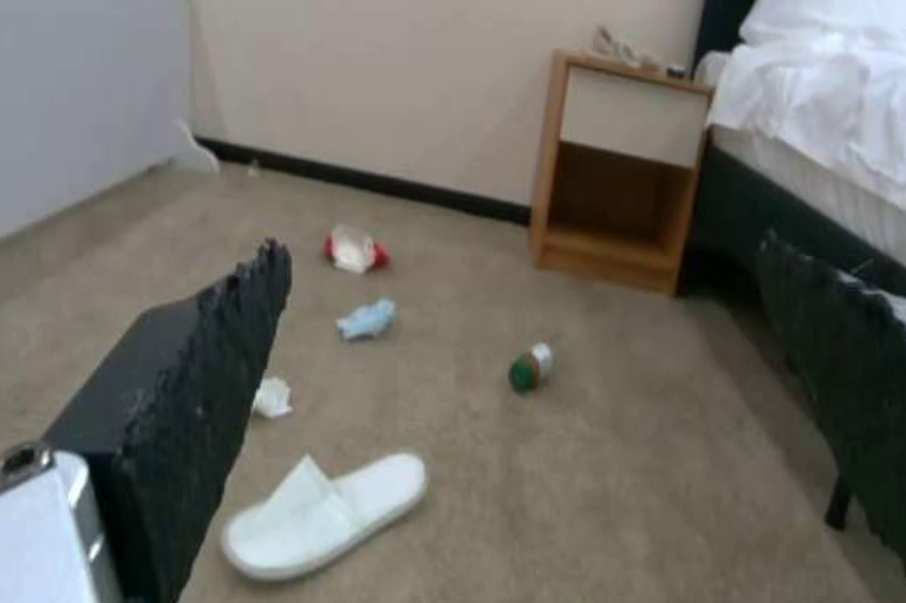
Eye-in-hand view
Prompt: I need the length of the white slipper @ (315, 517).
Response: 24.8 cm.

